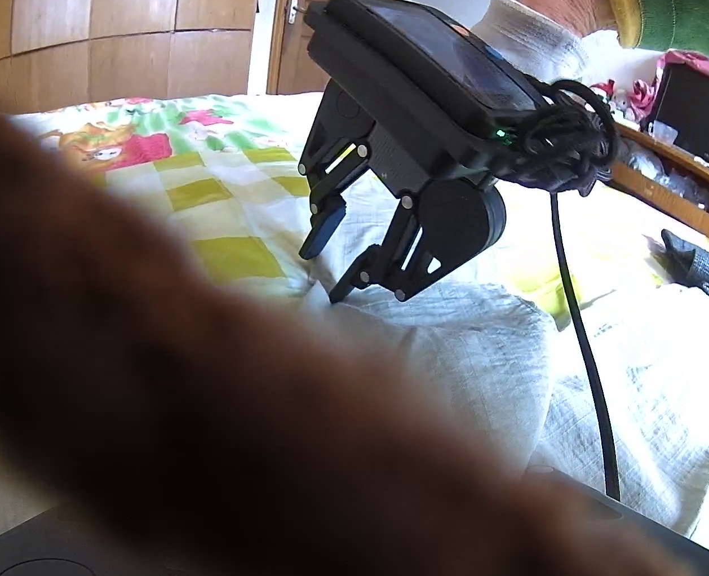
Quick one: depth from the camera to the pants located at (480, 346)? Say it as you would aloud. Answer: two hundred four millimetres
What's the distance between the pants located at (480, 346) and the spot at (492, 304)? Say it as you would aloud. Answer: forty-nine millimetres
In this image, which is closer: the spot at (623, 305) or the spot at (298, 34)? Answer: the spot at (623, 305)
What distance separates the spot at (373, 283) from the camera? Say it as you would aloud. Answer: two hundred fifty-three millimetres
